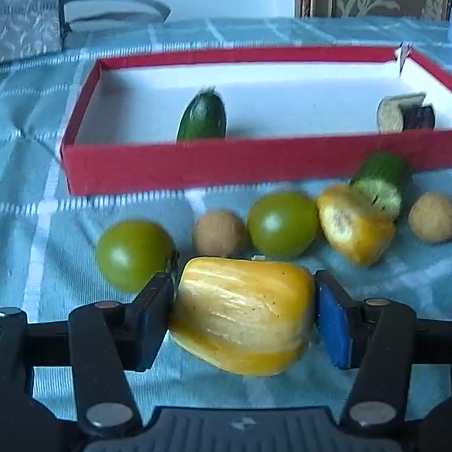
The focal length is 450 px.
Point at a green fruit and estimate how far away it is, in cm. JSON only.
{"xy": [135, 250], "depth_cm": 18.3}
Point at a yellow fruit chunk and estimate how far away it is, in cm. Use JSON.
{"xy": [241, 315], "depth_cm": 13.1}
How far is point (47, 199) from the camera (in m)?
0.257
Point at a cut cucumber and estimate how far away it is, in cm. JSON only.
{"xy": [382, 177], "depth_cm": 23.2}
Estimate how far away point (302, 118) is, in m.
0.361
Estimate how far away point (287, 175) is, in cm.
27.3
